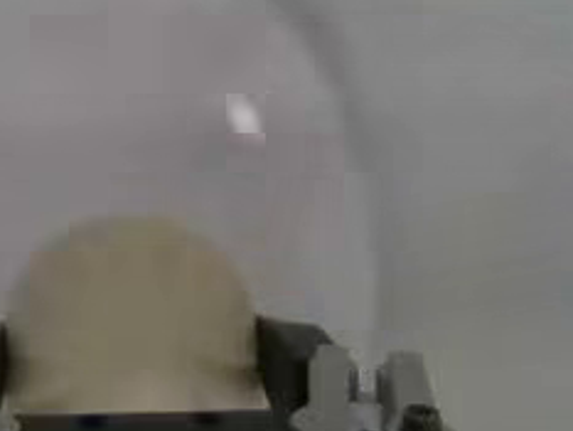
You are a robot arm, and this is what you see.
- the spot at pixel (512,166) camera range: 16.0 in.
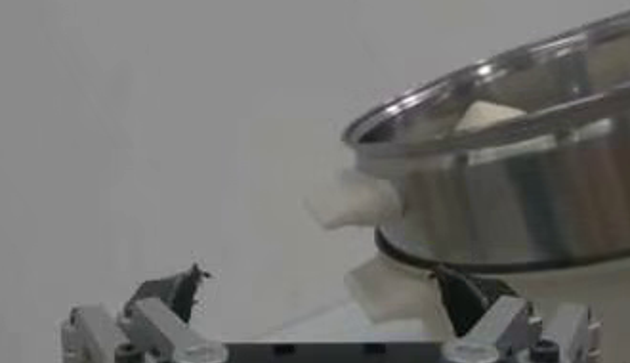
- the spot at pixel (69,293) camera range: 24.9 in.
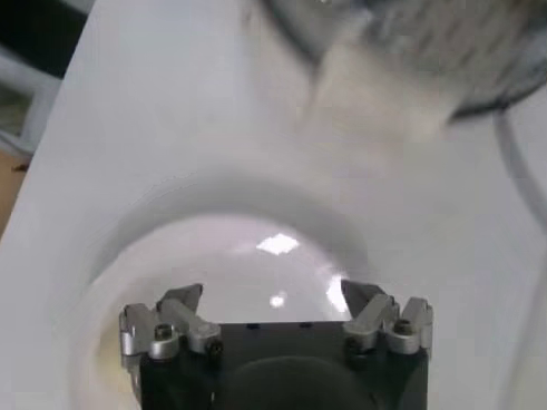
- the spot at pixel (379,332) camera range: 6.3 in.
